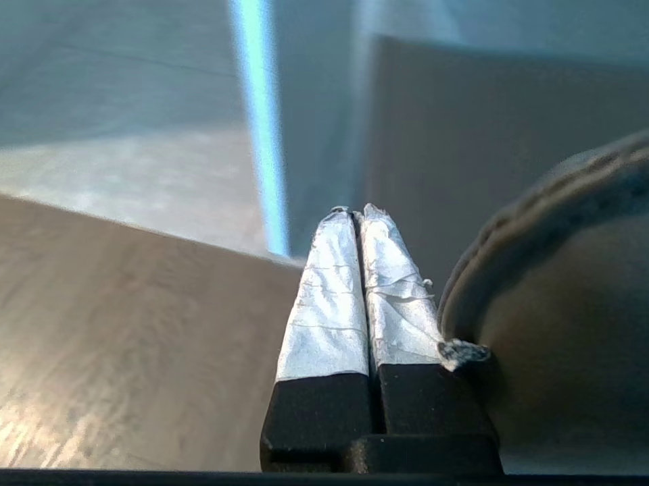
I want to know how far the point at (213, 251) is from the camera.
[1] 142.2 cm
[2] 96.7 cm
2
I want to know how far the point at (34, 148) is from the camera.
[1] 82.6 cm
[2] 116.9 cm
2
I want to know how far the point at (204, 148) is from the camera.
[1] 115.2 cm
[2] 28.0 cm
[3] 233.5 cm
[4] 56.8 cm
1
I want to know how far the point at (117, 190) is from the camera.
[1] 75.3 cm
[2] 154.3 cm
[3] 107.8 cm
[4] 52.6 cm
3
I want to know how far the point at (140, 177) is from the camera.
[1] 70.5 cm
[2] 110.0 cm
2
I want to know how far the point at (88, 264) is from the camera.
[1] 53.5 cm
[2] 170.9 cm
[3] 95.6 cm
3
